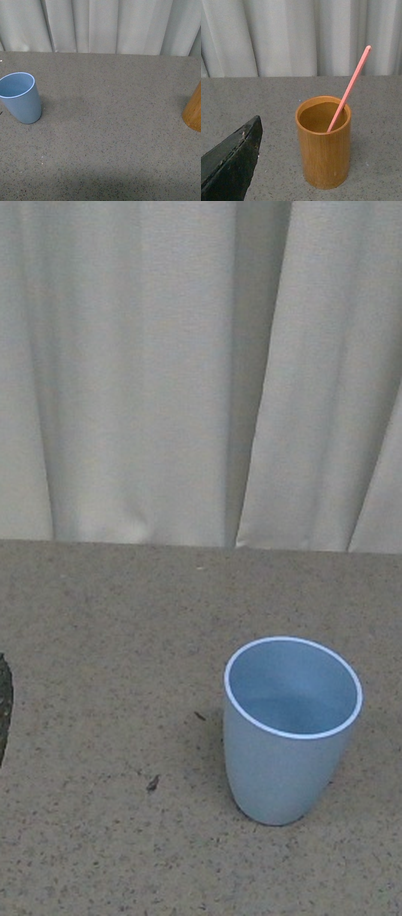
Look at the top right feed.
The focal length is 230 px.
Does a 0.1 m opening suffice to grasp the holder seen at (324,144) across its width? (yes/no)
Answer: Yes
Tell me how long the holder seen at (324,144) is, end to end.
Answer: Around 0.146 m
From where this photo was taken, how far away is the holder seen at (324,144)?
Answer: Around 0.308 m
